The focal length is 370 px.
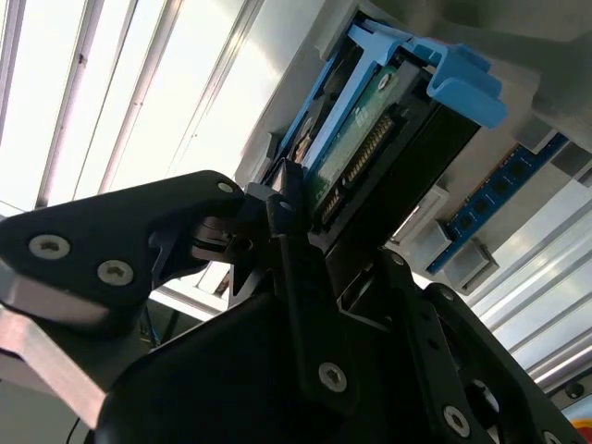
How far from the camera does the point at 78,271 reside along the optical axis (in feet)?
0.21

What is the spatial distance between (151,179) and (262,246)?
195mm

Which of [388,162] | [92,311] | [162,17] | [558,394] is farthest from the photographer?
[558,394]

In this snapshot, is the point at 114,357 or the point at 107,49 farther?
the point at 107,49

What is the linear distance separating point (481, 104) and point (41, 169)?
0.30m

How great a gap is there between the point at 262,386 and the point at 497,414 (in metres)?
0.06

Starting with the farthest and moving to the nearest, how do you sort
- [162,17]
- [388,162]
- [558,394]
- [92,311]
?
[558,394]
[162,17]
[388,162]
[92,311]

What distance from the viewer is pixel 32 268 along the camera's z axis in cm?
6.1

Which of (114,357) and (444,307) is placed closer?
(114,357)

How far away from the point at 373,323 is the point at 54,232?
2.99 inches

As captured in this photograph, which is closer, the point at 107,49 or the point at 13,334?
the point at 13,334

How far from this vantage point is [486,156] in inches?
9.72

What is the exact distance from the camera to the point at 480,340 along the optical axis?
103 mm

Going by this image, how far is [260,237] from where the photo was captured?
0.373 ft

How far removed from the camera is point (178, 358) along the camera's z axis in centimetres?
6.2

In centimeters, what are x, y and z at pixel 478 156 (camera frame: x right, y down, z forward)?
(12.5, -4.3, 24.7)

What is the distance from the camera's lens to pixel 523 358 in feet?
1.21

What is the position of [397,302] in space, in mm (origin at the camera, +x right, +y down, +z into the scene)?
(28, 22, 100)

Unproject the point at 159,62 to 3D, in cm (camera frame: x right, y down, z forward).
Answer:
(-8.5, -10.0, 23.1)

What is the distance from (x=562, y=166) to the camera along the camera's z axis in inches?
9.50

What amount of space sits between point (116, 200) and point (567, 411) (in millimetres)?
452

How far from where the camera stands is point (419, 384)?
2.88 inches

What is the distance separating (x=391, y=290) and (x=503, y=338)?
0.32 metres
